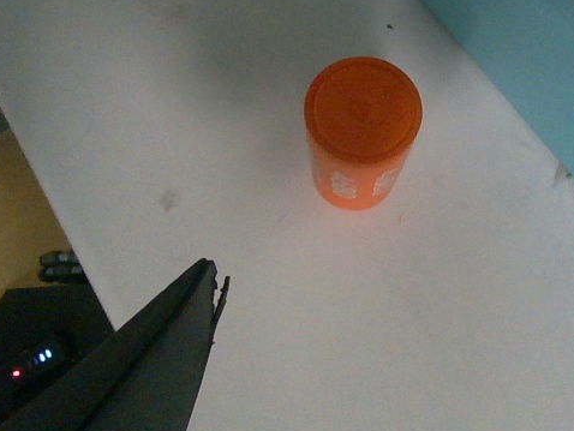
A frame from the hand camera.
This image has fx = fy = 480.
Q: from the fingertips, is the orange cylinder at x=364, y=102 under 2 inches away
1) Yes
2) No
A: 2)
